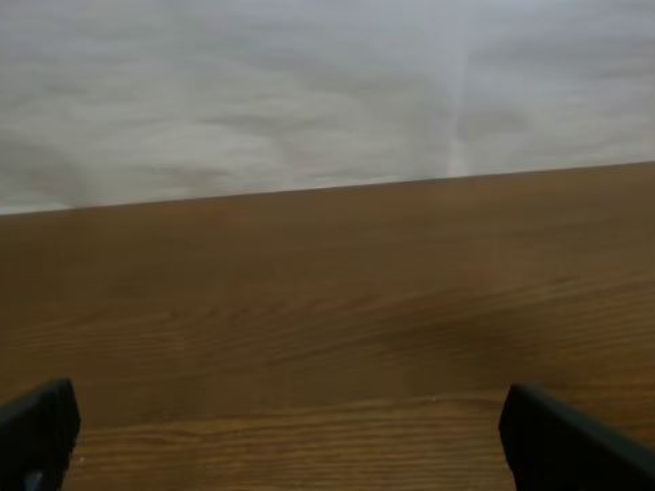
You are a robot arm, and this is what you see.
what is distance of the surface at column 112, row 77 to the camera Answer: Depth: 509 mm.
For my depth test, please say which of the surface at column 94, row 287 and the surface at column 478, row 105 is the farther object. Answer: The surface at column 478, row 105 sits farther back.
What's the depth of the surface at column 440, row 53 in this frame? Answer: Estimated at 581 mm.
